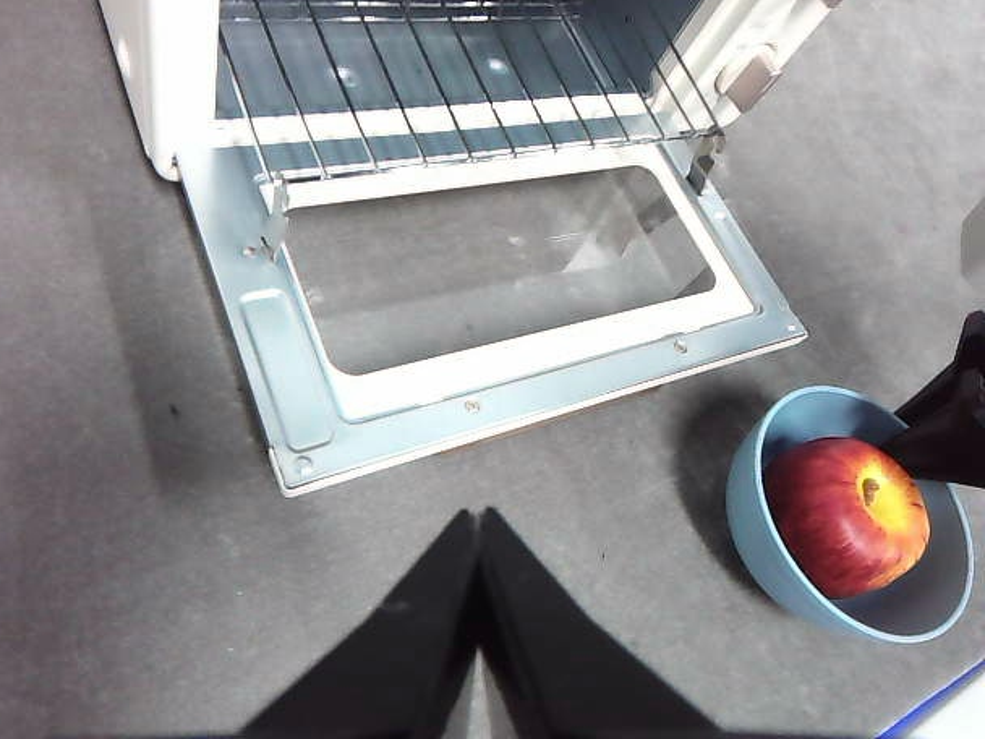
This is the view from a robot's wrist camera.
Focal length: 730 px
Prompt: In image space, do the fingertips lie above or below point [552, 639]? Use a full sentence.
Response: In the 2D image, the fingertips are above point [552, 639].

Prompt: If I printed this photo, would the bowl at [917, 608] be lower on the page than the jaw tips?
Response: Yes.

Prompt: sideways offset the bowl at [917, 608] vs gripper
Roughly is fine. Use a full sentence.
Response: The left-right offset of the bowl at [917, 608] with respect to the end effector is 20 centimeters right.

